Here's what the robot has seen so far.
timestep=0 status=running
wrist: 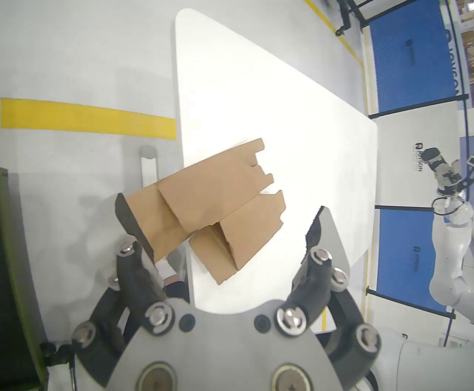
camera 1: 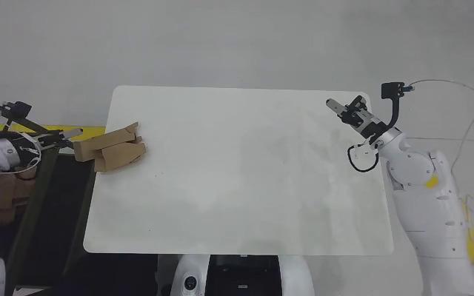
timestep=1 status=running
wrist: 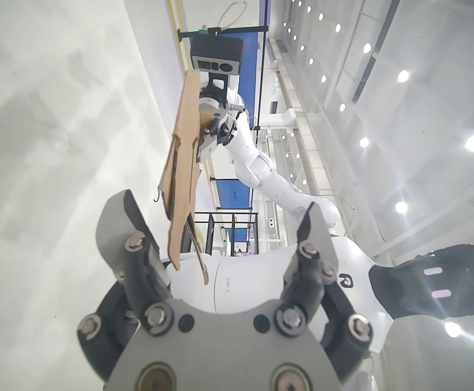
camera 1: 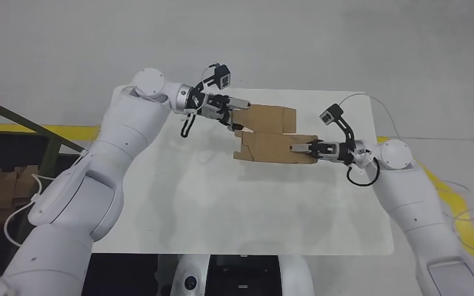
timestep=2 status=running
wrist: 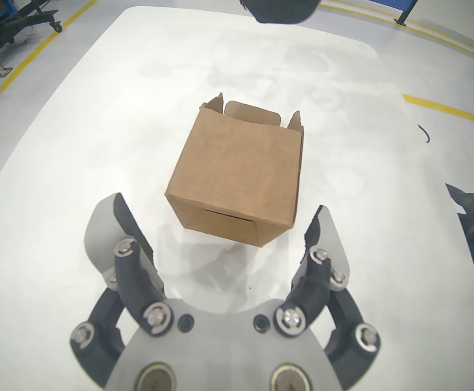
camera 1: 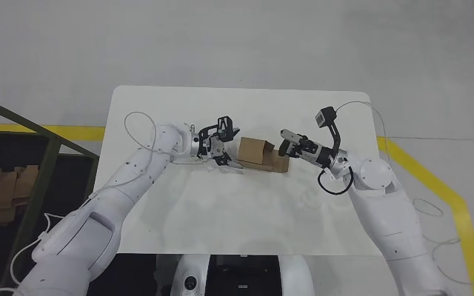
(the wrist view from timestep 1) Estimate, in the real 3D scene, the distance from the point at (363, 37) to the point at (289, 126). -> I get 2.835 m.
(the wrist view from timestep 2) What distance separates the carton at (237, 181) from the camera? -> 0.111 m.
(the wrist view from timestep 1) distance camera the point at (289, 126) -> 5.971 m or so.
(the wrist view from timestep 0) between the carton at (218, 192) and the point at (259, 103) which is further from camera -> It would be the point at (259, 103).
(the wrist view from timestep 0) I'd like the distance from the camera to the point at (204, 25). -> It's about 0.221 m away.
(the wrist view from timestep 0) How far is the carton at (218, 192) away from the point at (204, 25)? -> Roughly 0.222 m in a straight line.
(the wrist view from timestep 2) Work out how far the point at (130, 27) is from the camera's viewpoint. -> Around 0.330 m.
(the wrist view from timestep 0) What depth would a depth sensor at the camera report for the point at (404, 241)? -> 2.521 m, roughly.
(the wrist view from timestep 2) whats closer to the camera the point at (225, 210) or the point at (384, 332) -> The point at (225, 210), I think.
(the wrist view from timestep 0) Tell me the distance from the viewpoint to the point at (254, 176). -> The point at (254, 176) sits about 0.265 m away.
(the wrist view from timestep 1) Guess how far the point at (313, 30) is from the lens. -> Looks like 4.825 m.
